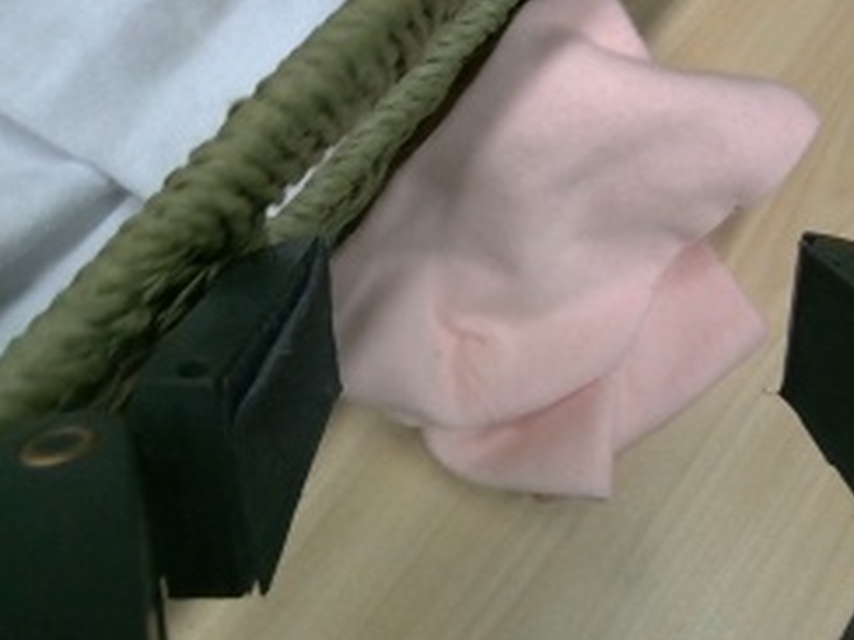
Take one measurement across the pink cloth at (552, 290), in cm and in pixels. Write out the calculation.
Physical span ≈ 11.0 cm
Endpoints: (434, 448), (716, 73)
Span in the image = √((716 − 434)² + (448 − 73)²) = 469 px
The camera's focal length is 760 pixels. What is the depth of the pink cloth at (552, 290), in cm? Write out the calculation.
Depth = focal length × physical span ÷ span in the image = 760 × 11.0 ÷ 469 = 17.8 cm
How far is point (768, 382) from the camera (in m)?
0.217
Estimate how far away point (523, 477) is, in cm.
18.3
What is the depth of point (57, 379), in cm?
6.4
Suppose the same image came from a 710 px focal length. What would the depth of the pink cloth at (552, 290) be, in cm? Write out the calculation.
Depth = focal length × physical span ÷ span in the image = 710 × 11.0 ÷ 469 = 16.7 cm
